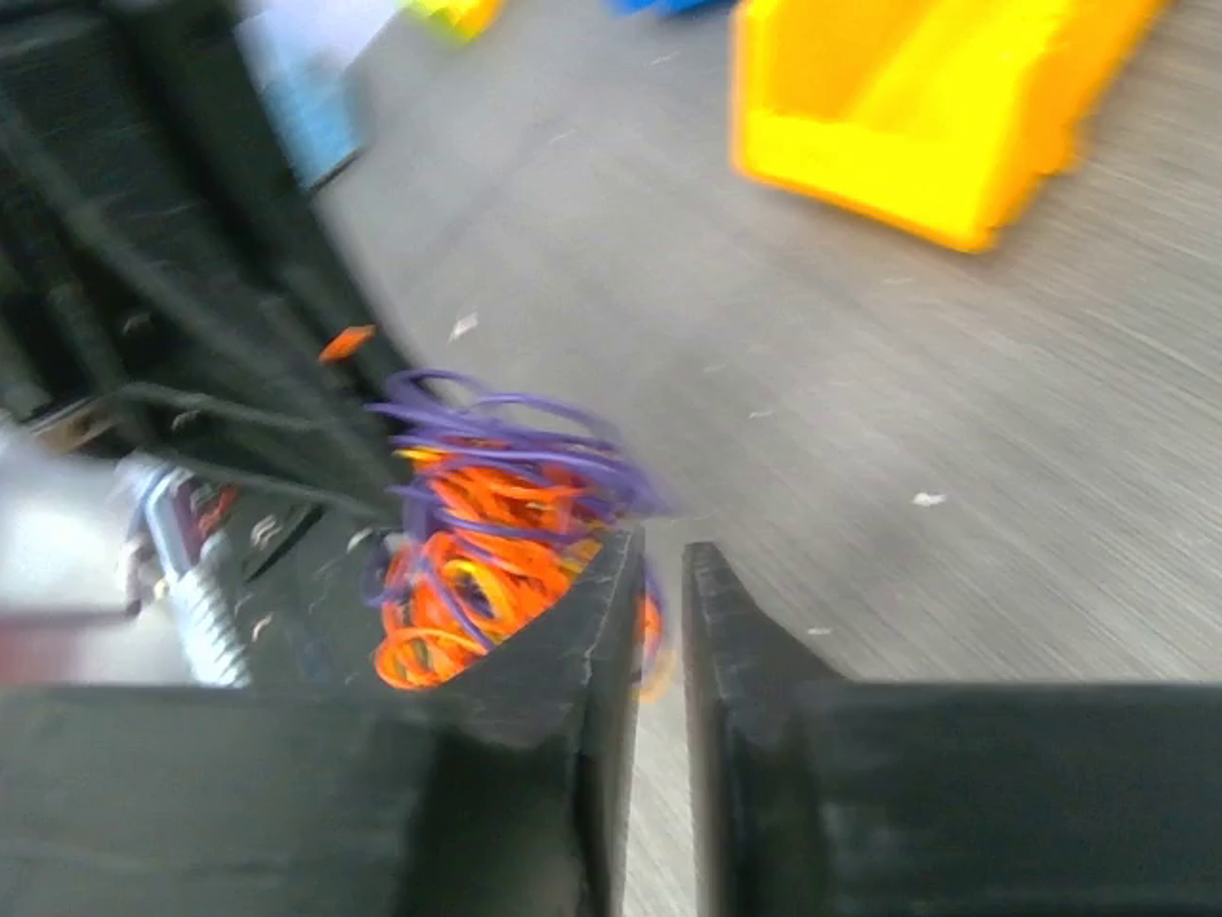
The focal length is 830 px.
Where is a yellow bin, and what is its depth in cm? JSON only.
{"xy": [915, 104], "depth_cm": 36.7}
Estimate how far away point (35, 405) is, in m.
0.190
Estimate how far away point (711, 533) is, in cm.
33.9
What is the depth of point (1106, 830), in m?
0.031
